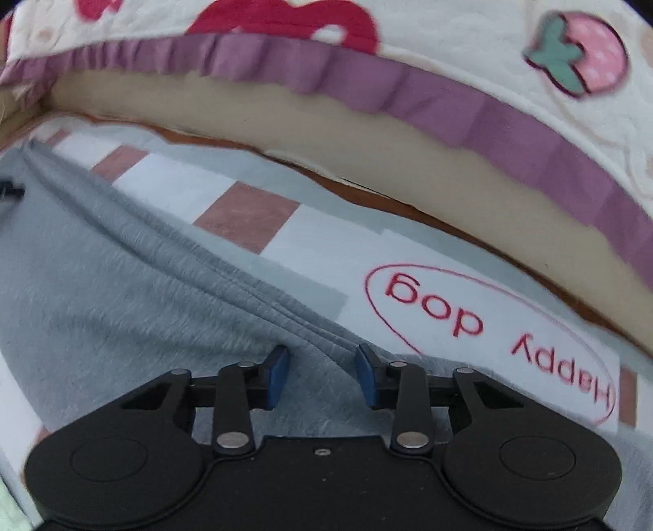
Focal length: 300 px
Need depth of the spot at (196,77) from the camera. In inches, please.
9.6 inches.
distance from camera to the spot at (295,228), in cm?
23.9 centimetres.
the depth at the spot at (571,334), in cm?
20.1 centimetres.
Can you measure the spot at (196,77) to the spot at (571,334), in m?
0.446 metres.
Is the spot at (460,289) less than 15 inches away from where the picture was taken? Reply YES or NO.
YES.
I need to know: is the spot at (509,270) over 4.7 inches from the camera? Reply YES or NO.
YES.
